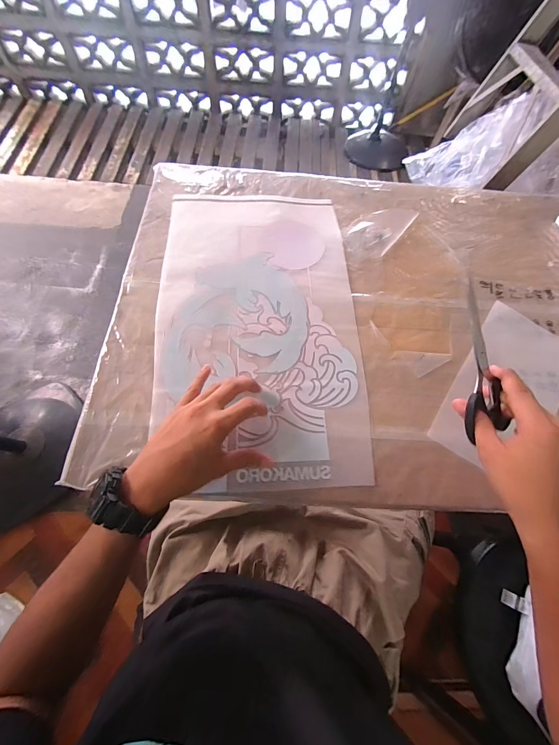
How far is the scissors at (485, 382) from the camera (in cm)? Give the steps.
Opposite edges: (468, 278), (509, 426)
True size across the line of sight ≈ 14.9 cm
Apparent size = √((509 - 468)² + (426 - 278)²) = 154 px
Focal length ≈ 290 px
Depth = focal length × true size / apparent size = 290 × 14.9 / 154 = 28.1 cm
